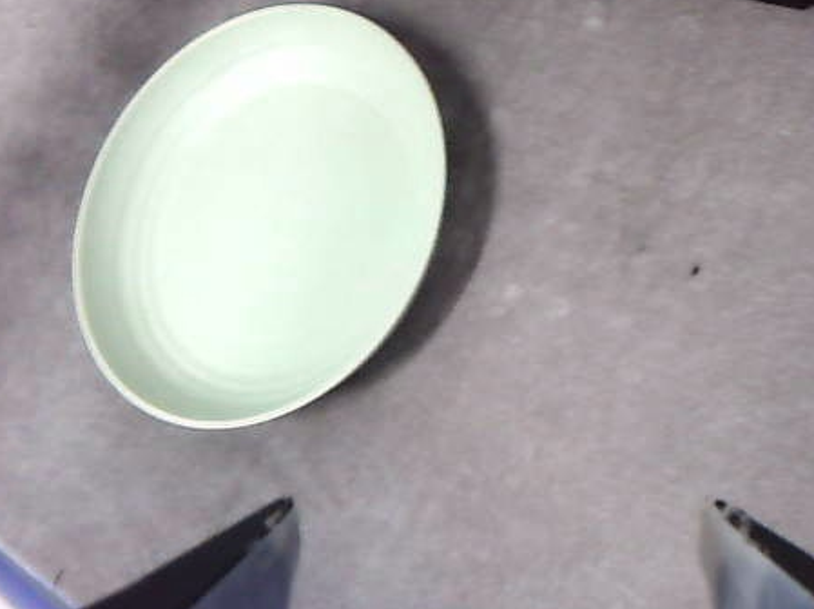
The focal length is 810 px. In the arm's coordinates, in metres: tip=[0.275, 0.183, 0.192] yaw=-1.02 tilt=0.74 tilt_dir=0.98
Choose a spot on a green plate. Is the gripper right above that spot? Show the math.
Green plate: pixel (256, 209)
Where the gripper would land: (684, 566)
Error right in the picture ~ -0.194 m
Error up in the picture ~ 0.167 m
Picture right, in the arm's axes = (cos(yaw), sin(yaw)) = (cos(-1.02), sin(-1.02)) = (0.523, -0.852)
Picture up, in the arm's axes = (-sin(yaw), cos(yaw)) = (0.852, 0.523)
Move = error right * picture right + error up * picture up = -0.194 * (0.523, -0.852) + 0.167 * (0.852, 0.523) = (0.041, 0.253) m
Target = tip + move = (0.275, 0.183) + (0.041, 0.253) = (0.316, 0.436) m
Distance to move = sqrt(0.041**2 + 0.253**2) = 0.256 m
Lined up (within 0.02 m)? 0.256 >= 0.02, so no
